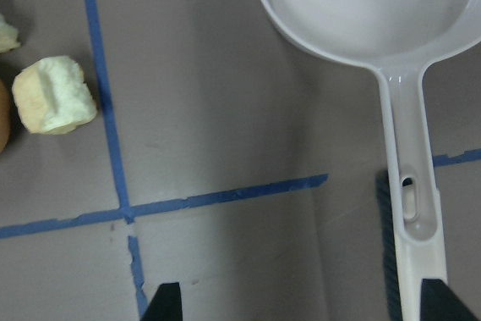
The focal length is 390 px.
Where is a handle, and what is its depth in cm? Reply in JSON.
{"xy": [420, 254], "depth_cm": 30.5}
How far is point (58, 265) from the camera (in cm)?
35.6
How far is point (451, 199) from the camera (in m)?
0.36
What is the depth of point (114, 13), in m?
0.34
